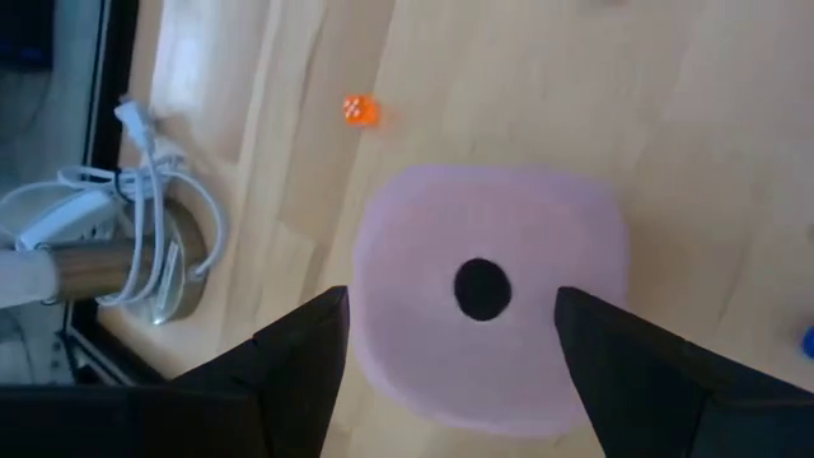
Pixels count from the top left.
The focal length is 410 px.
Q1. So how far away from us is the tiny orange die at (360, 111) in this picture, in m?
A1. 0.22 metres.

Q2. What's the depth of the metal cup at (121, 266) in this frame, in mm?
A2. 257 millimetres.

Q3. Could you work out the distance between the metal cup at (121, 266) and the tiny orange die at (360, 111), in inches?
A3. 7 inches.

